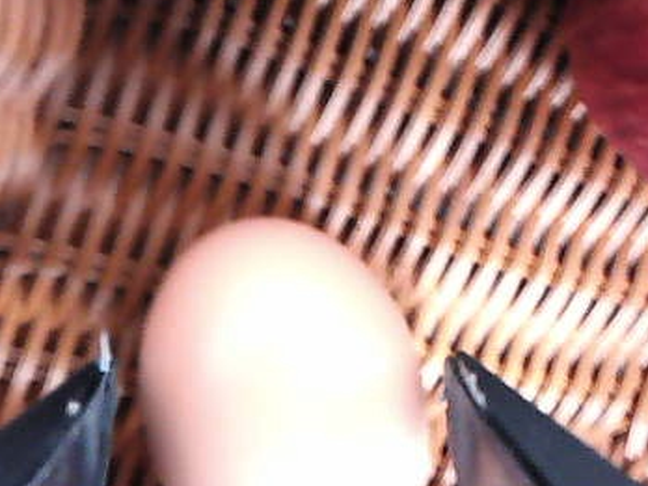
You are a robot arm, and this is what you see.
extra camera distance the spot at [354, 233] compared to the egg at [285, 406] (millimeters): 36
distance from camera to the spot at [557, 69] (millimeters): 156
z offset the spot at [529, 306] from the spot at [116, 172] (millimeters): 26
shallower of the spot at [414, 60] and the spot at [4, 71]: spot at [4, 71]
